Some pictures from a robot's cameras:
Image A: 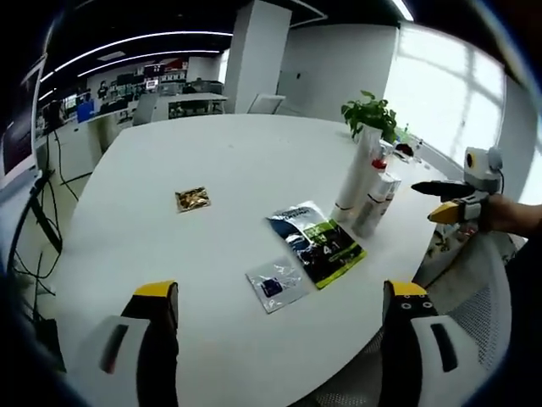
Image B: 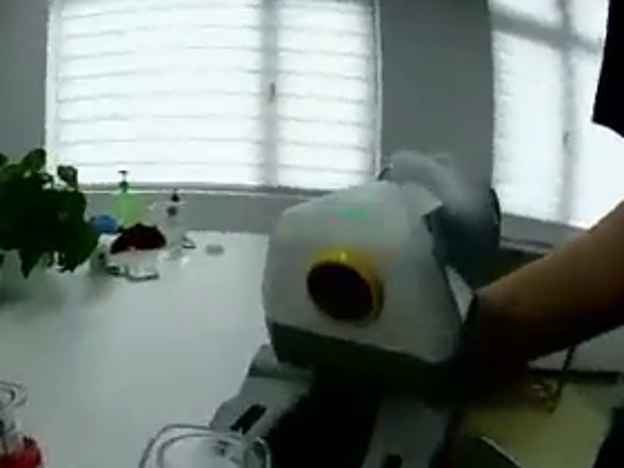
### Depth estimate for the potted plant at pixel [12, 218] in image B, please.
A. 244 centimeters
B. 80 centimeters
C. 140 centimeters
B

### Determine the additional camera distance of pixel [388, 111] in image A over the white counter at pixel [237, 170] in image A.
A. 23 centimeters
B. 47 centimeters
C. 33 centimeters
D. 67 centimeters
B

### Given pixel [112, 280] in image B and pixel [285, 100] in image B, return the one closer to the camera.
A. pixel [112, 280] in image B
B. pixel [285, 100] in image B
A

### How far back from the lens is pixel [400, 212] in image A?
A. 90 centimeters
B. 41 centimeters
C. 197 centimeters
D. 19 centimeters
B

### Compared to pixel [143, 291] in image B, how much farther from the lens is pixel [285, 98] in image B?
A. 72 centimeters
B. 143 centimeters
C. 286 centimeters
B

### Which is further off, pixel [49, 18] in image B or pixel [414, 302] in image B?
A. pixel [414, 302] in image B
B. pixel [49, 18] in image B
B

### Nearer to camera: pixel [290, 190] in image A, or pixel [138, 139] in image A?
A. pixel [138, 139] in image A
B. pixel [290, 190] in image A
B

